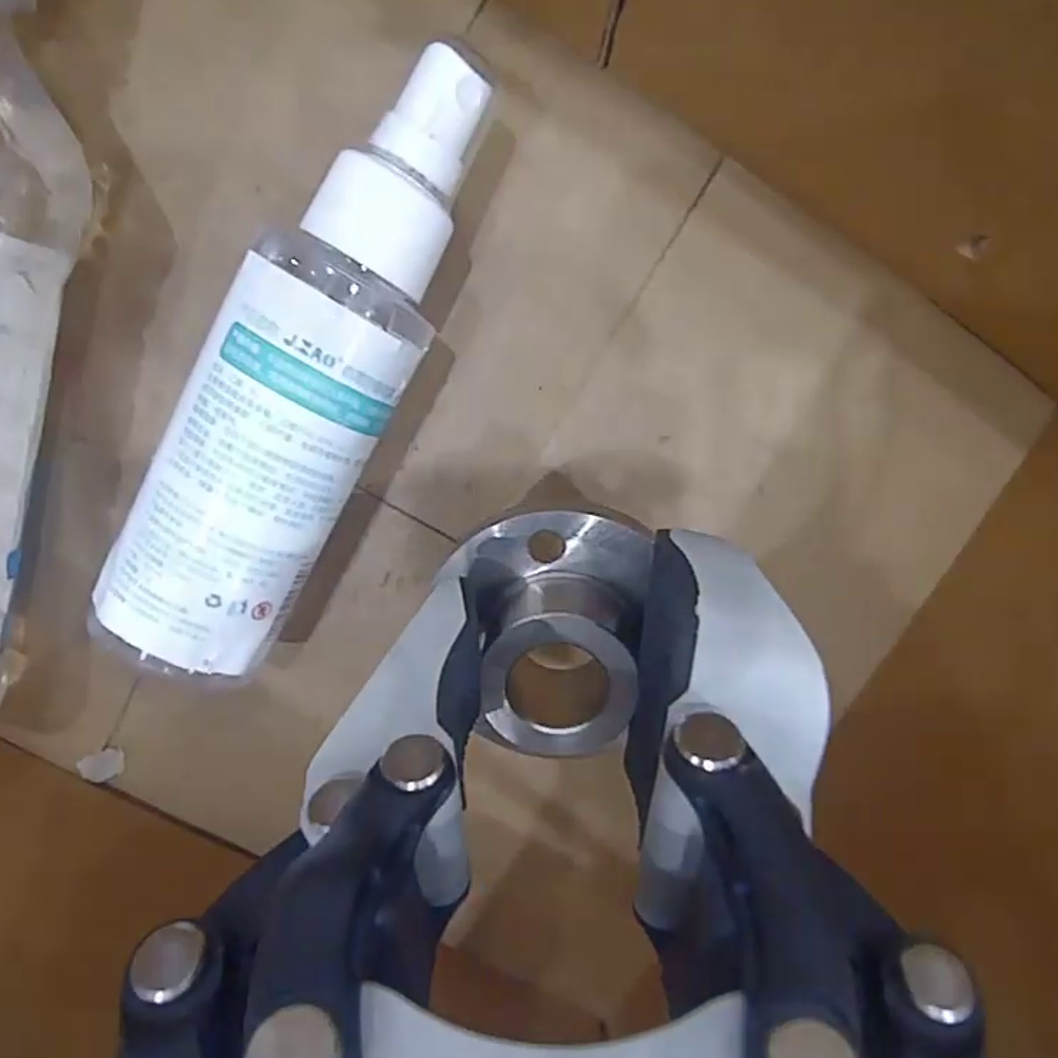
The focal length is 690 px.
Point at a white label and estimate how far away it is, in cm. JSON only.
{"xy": [291, 390], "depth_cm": 13.2}
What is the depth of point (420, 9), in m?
0.14
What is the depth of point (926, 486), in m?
0.17
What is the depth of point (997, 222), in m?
0.11
